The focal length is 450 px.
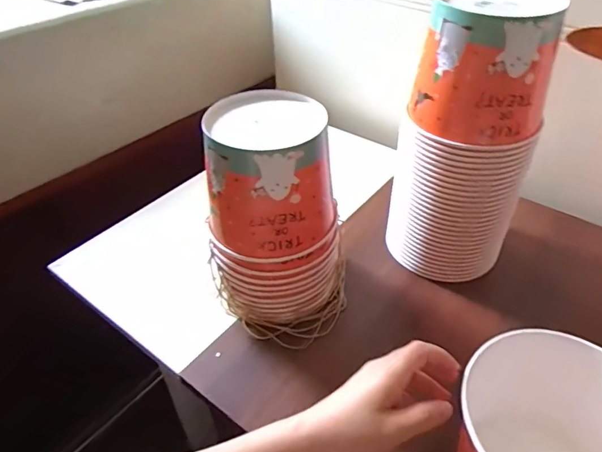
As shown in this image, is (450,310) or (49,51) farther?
(49,51)

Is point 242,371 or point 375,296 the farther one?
point 375,296

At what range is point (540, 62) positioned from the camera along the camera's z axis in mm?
442

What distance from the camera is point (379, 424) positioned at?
0.340m

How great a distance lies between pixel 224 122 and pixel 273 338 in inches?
10.26

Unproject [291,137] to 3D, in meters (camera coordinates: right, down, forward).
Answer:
(-0.010, -0.099, 0.504)

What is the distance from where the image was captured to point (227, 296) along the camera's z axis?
1.874ft

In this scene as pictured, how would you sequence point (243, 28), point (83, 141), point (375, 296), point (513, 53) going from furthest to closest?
point (243, 28)
point (83, 141)
point (375, 296)
point (513, 53)

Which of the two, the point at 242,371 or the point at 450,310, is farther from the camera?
the point at 450,310

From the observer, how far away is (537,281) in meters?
0.632

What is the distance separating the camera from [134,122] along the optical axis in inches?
42.96

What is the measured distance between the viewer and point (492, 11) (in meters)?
0.459

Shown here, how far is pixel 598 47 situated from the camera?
2.031 feet

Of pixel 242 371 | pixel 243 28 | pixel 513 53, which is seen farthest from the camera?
pixel 243 28

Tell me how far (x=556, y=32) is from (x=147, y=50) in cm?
78.4

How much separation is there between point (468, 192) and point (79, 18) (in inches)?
24.74

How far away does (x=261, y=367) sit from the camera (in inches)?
20.69

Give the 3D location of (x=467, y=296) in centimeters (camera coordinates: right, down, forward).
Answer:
(23.2, 9.7, 62.3)

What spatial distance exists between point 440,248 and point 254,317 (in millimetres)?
260

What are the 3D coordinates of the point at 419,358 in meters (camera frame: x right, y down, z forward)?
(0.095, 0.105, 0.362)

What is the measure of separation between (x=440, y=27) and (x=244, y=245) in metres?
0.307

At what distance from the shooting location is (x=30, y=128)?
0.840 meters

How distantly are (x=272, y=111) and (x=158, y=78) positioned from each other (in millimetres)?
635
